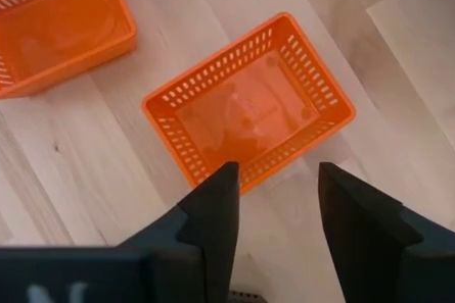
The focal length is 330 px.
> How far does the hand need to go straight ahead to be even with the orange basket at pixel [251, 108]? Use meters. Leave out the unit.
0.227
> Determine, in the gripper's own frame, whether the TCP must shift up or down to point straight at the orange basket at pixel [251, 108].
down
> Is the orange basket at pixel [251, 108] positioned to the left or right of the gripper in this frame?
left
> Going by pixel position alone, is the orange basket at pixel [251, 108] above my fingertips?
yes
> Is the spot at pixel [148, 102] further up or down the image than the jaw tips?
up
